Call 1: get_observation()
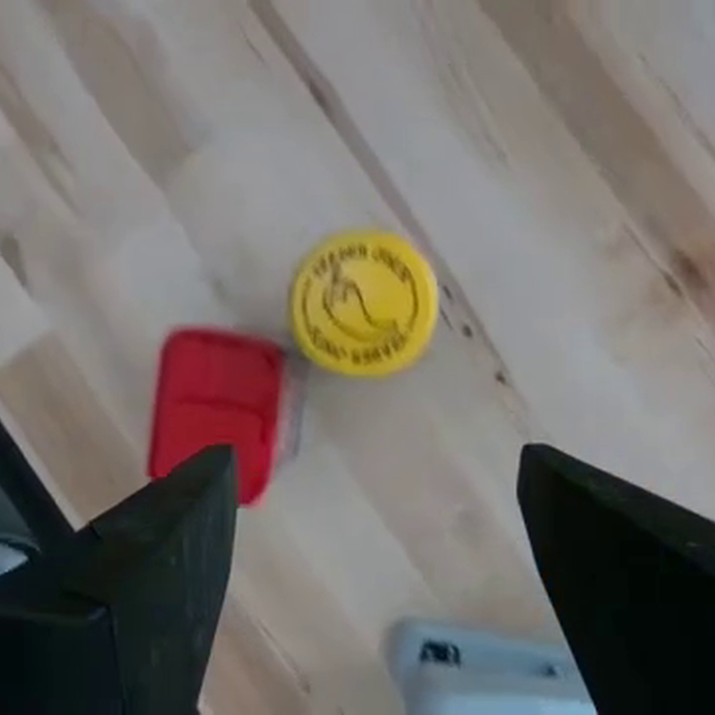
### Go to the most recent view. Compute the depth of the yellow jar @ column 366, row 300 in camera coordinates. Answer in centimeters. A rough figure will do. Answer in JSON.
{"answer_cm": 21}

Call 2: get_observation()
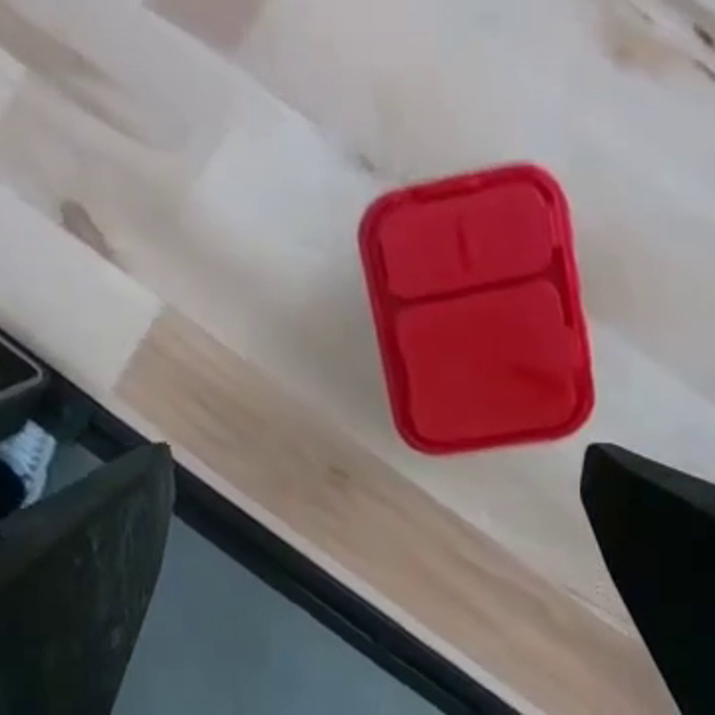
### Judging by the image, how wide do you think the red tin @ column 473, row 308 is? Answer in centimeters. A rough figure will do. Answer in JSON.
{"answer_cm": 5}

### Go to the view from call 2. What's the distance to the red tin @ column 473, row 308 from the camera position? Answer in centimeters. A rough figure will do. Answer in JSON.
{"answer_cm": 15}

